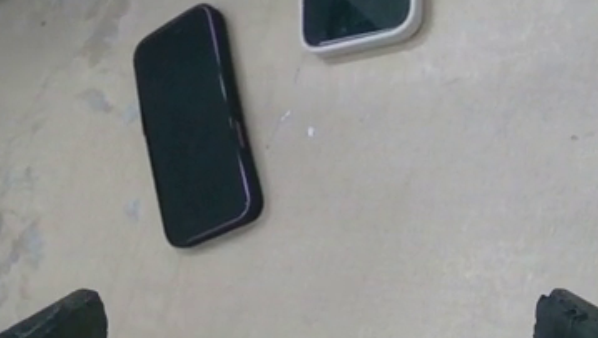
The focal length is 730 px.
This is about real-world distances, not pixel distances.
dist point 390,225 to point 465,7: 122 millimeters.
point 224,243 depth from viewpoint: 455 millimeters.
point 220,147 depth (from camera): 452 millimeters.
